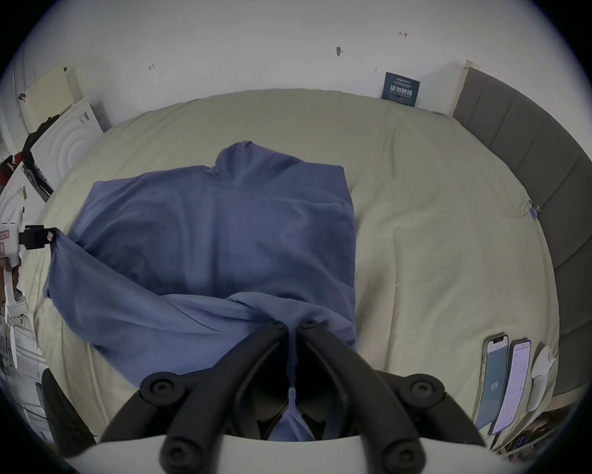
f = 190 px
From where the camera sits, does the spot at pixel (401, 218) lie nearer than the spot at pixel (183, 165)? Answer: Yes
Depth of the spot at pixel (380, 190) from the viewer? Answer: 262 millimetres
Could you estimate how far the spot at pixel (187, 264) is from the camera? Answer: 193 millimetres
Does the gap between the lens and the spot at pixel (148, 164) exceed 200 millimetres? Answer: Yes
How far from the camera would you say the spot at pixel (288, 150) is? Answer: 321 millimetres
